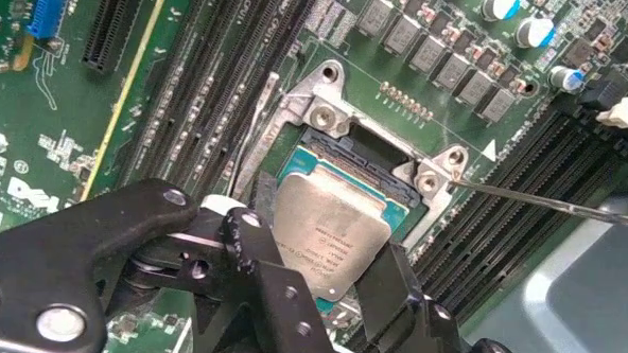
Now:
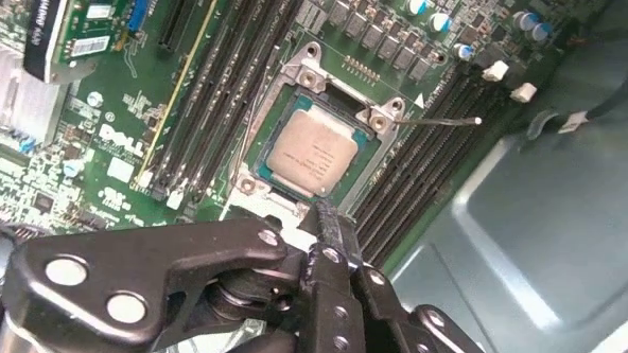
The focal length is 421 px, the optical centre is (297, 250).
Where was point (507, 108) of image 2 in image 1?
[620, 166]
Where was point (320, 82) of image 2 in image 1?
[342, 122]
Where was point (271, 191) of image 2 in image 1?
hidden
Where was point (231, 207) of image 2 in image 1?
hidden
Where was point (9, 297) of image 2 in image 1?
out of view
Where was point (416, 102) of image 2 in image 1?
[484, 152]
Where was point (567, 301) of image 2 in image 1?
out of view
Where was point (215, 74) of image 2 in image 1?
[178, 108]
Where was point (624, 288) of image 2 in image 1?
out of view
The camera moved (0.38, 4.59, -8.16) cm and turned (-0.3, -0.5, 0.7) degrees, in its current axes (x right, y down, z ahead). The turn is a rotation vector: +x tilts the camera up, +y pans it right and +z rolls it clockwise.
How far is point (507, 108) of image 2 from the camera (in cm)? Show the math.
Same point in image 1: (620, 166)
Lens distortion: small
Corrected for the turn = (620, 166) rotated by (0.3, 0.5, -0.7) degrees = (625, 159)
Disparity in x = 625 - 507 = 118 px
Pixels from centre = 625 - 297 = 328 px
Depth = (focal length * move right - pixels from centre * move ahead) / disparity = (421 * 0.38 - 328 * (-8.16)) / 118 = (159.98 - (-2676.48)) / 118 = 2836.46 / 118 = 24.0 cm
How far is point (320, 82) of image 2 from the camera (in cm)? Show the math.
Same point in image 1: (342, 122)
Lens distortion: small
Corrected for the turn = (342, 122) rotated by (0.3, 0.5, -0.7) degrees = (344, 119)
Disparity in y = 119 - 82 = 37 px
Pixels from centre = 119 - 250 = -131 px
Depth = (focal length * move down - pixels from centre * move ahead) / disparity = (421 * 4.59 - (-131) * (-8.16)) / 37 = (1932.39 - 1068.96) / 37 = 863.43 / 37 = 23.3 cm
